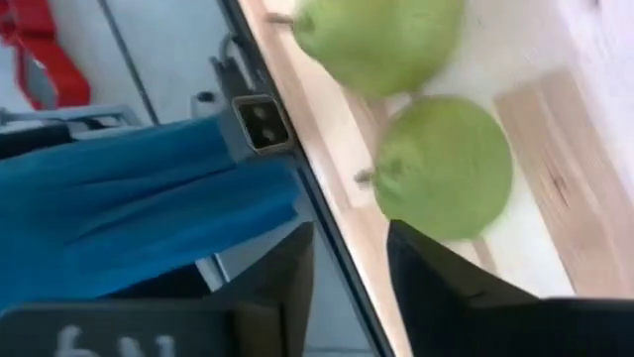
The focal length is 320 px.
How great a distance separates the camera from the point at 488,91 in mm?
188

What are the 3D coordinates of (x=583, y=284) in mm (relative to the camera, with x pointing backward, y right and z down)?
(-185, 153, 60)

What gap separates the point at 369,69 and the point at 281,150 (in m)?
0.11

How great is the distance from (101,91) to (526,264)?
2.35 meters

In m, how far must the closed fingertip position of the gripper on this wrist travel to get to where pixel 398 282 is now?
0.02

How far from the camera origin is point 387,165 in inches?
5.38

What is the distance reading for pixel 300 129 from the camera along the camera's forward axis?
0.27 metres

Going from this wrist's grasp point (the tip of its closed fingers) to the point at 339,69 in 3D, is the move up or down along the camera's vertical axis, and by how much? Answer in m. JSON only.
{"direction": "up", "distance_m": 0.075}

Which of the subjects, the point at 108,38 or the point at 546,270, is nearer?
the point at 546,270

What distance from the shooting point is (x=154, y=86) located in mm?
1615

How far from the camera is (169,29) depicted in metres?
1.45

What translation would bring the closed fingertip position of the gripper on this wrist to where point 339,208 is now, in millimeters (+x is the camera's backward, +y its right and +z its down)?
(-160, 5, 5)

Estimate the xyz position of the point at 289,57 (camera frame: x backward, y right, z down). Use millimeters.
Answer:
(-259, -25, -99)

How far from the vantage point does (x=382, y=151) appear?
0.461 feet

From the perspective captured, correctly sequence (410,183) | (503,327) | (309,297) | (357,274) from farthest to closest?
(357,274) → (410,183) → (309,297) → (503,327)

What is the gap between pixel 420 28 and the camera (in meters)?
0.15

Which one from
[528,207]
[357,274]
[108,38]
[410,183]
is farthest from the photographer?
[108,38]

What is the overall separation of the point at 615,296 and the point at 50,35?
2.90 metres

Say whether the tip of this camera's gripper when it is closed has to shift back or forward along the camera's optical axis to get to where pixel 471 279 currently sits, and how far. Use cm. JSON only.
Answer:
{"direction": "back", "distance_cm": 4.3}

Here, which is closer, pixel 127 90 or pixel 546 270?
pixel 546 270

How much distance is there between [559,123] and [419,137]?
0.09 m

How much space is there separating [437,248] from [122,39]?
2064 millimetres

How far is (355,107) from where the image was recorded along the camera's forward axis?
0.24 metres

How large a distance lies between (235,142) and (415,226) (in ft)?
0.47

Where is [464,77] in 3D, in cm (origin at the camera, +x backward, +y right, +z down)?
(-19.4, 8.6, -6.2)

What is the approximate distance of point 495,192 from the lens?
0.523 ft

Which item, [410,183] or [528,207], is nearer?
[410,183]
